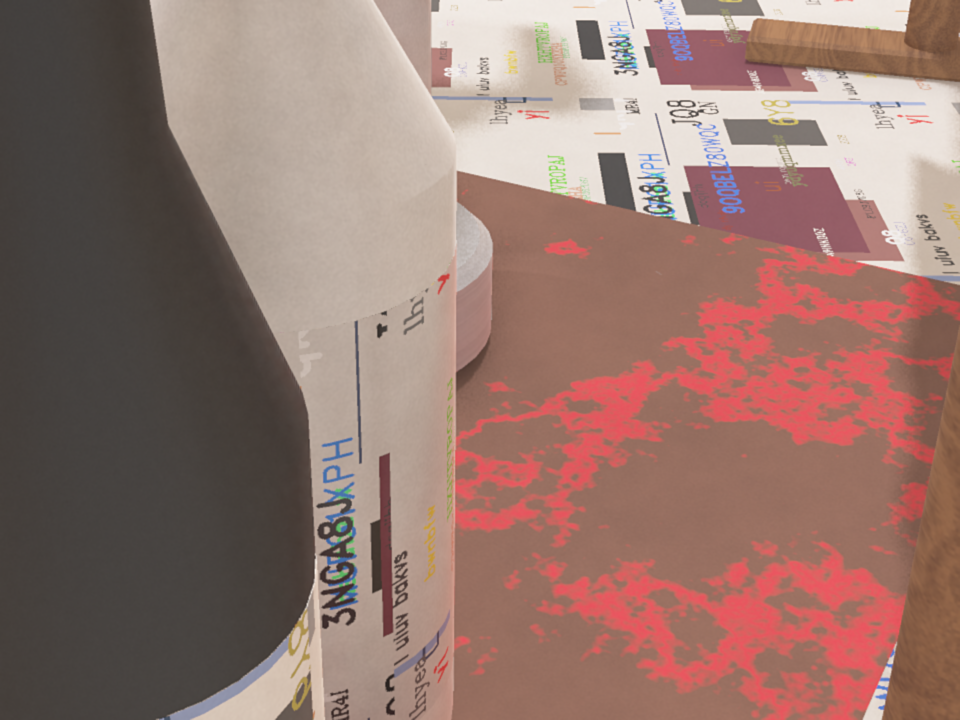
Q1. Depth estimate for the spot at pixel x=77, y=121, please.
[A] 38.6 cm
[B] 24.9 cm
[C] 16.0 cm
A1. C

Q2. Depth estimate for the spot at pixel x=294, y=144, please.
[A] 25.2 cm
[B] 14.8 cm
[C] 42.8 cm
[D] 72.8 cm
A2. A

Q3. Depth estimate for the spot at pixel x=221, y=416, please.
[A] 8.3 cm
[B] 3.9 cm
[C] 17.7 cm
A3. C

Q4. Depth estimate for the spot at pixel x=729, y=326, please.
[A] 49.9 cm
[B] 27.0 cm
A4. A

